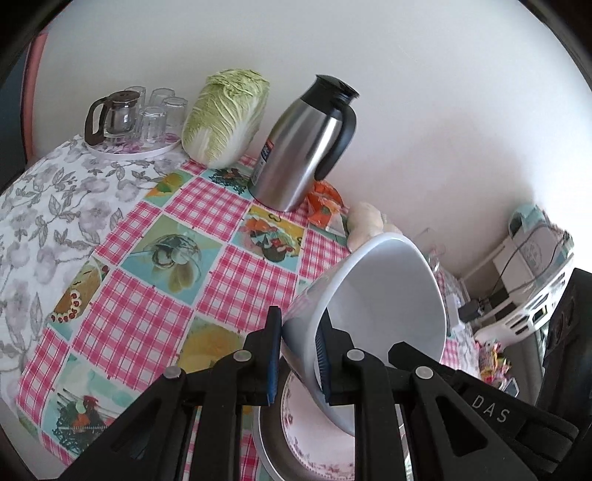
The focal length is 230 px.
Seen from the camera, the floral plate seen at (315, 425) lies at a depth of 20 centimeters.
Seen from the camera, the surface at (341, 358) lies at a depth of 8 centimeters.
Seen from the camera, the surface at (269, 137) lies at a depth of 37 centimeters.
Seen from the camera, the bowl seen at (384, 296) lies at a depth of 15 centimeters.
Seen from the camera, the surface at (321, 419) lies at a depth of 20 centimeters.
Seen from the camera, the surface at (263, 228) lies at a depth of 40 centimeters.
